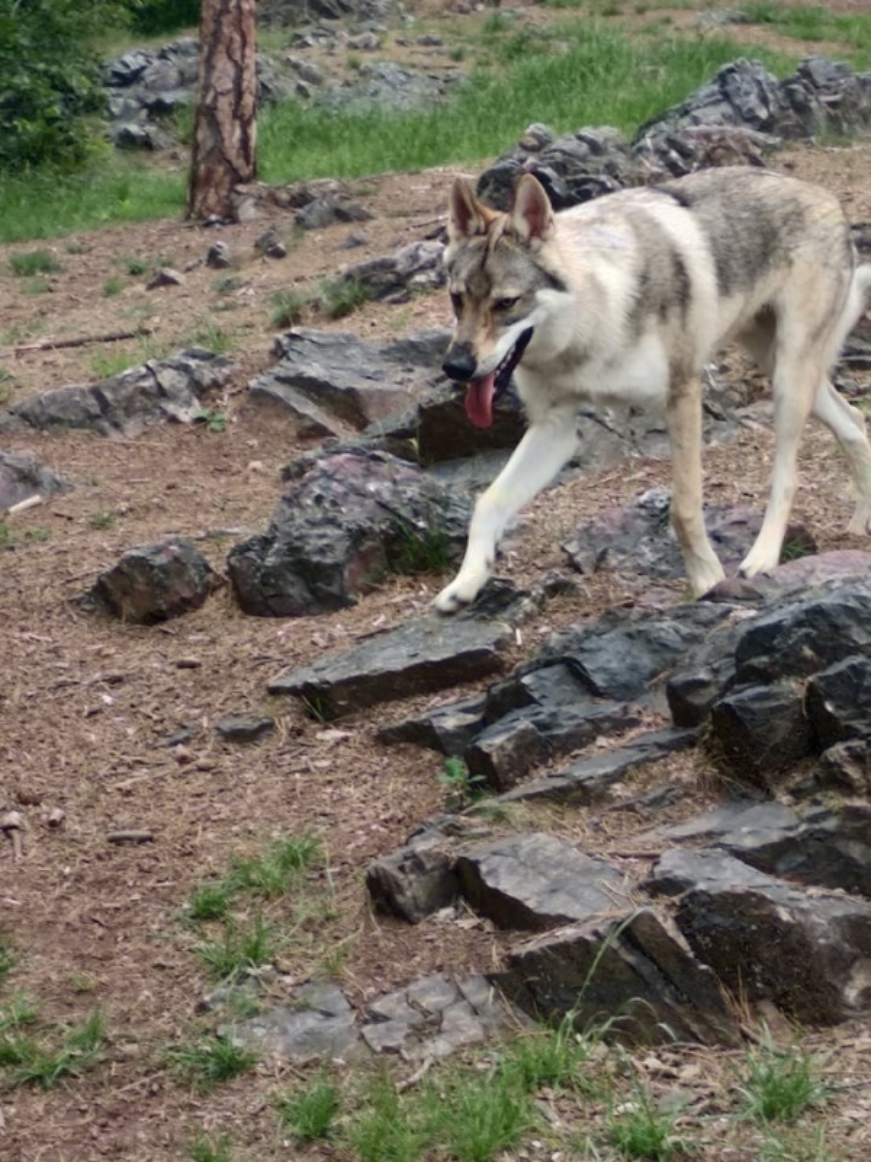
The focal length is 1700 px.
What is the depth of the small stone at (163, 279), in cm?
1332.8
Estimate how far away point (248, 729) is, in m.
6.062
